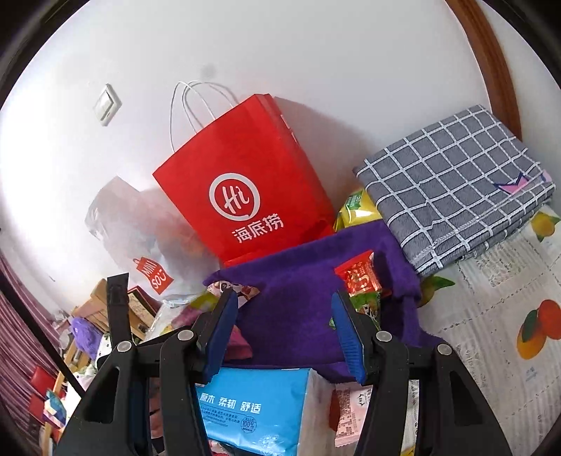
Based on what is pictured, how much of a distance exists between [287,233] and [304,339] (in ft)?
0.56

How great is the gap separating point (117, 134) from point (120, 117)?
46mm

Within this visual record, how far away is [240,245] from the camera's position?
1.263 feet

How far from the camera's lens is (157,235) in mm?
368

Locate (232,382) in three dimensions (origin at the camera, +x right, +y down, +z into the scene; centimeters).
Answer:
(-5.1, 14.0, 17.2)

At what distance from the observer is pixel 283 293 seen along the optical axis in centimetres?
33.0

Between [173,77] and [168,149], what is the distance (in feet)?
0.53

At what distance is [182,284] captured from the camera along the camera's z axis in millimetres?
416

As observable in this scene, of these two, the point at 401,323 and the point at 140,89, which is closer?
the point at 401,323

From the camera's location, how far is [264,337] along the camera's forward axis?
0.28 meters

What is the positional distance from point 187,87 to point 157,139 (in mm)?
132

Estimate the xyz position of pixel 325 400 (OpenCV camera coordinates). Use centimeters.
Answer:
(3.8, 14.9, 15.7)

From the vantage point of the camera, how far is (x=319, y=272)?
1.064 feet

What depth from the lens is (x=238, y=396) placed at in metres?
0.15

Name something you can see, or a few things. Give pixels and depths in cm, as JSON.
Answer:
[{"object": "red candy", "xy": [357, 277], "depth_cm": 24.8}, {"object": "towel", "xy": [291, 308], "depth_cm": 29.7}, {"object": "blue tissue pack", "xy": [252, 410], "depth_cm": 13.9}, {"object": "yellow packet", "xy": [357, 210], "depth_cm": 32.7}, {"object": "folded grey checked cloth", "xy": [455, 182], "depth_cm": 24.2}]

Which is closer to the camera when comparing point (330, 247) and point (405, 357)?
point (405, 357)

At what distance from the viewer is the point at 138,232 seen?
1.136 feet
